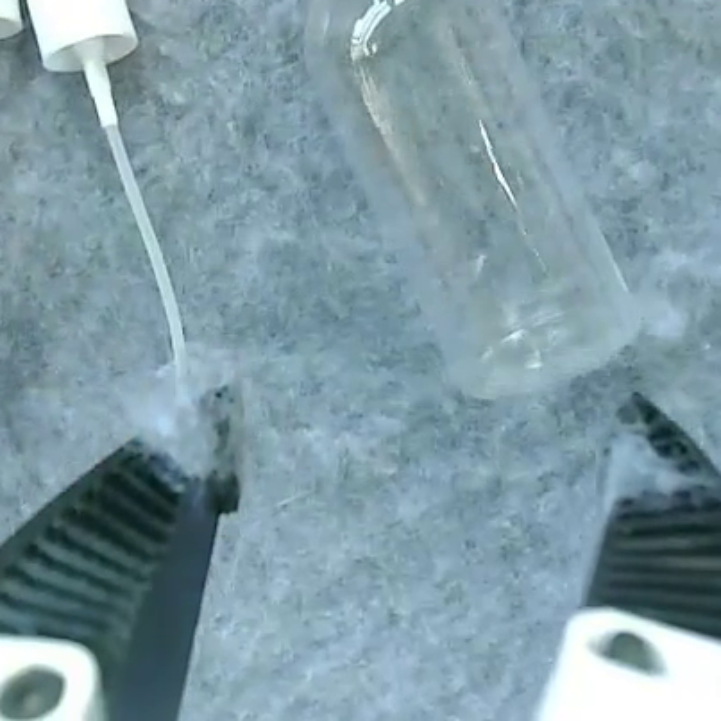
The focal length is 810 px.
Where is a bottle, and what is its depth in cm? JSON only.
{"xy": [448, 131], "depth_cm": 19.5}
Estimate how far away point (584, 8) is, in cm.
18.8
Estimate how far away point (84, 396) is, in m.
0.21
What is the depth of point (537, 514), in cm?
20.7
